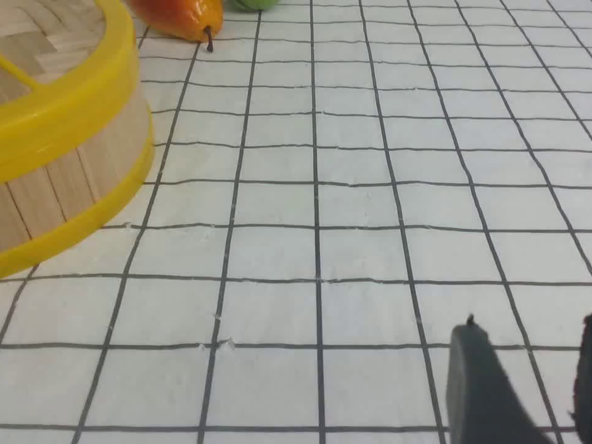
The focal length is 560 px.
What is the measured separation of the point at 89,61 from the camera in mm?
288

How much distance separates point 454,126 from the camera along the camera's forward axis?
1.304ft

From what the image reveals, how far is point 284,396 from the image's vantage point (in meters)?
0.24

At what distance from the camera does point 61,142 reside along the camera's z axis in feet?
0.90

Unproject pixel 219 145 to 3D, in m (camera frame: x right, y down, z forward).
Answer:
(-0.051, -0.052, 0.381)

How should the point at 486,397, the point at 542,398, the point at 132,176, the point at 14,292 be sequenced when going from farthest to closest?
1. the point at 132,176
2. the point at 14,292
3. the point at 542,398
4. the point at 486,397

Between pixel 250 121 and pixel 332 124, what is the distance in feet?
0.19

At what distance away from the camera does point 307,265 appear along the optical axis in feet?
0.98

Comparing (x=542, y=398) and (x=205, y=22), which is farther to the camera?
(x=205, y=22)

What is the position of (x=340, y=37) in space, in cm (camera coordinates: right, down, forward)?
(4.0, -16.5, 50.3)

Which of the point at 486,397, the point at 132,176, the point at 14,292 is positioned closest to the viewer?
the point at 486,397

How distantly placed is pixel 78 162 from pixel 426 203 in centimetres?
19.6

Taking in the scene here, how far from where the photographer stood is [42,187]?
27.7 centimetres

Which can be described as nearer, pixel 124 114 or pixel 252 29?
pixel 124 114

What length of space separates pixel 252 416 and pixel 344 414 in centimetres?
3.9

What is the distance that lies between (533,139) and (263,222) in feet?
0.66

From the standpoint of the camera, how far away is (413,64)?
467mm

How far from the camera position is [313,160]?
369mm

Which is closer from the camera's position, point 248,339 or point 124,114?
point 248,339

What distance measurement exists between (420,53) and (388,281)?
0.876ft

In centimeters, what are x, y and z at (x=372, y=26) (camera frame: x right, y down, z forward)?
(7.1, -18.2, 52.1)

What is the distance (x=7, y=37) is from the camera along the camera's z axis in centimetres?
29.4

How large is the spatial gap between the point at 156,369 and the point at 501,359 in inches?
6.23
